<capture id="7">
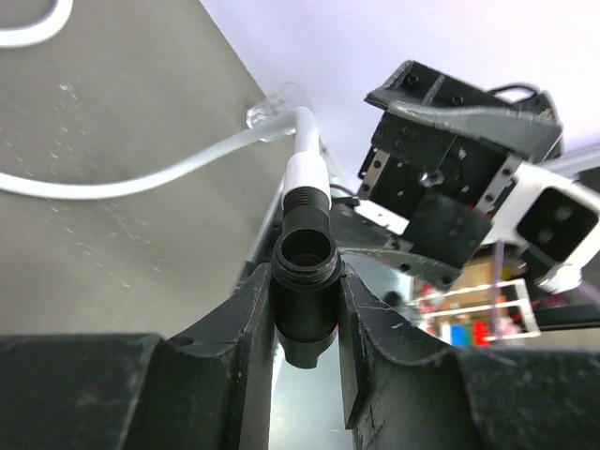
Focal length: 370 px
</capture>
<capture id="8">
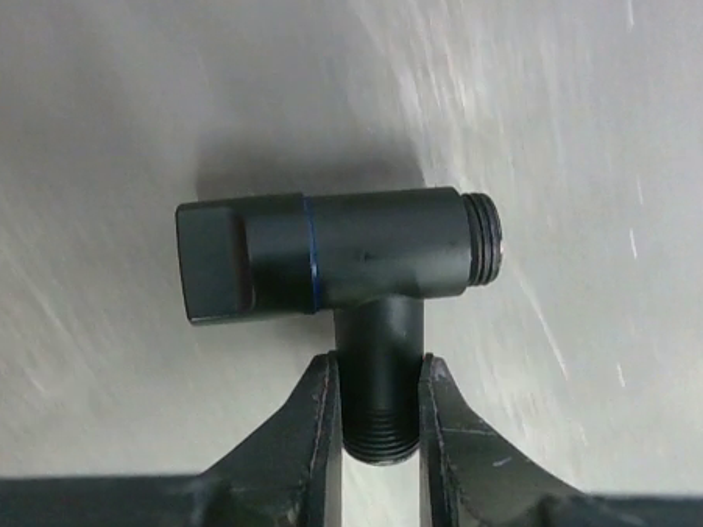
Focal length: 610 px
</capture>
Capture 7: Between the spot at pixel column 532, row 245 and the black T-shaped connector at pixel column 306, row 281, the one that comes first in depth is the black T-shaped connector at pixel column 306, row 281.
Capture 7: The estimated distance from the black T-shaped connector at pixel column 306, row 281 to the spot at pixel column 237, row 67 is 0.625 metres.
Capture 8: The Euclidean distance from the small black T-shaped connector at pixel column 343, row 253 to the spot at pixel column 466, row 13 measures 0.062 metres.
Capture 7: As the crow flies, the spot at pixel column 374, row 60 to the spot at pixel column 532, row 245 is 0.516 metres.
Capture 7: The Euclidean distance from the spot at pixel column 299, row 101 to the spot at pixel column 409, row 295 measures 0.684 metres.
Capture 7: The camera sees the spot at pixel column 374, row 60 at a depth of 0.658 metres.
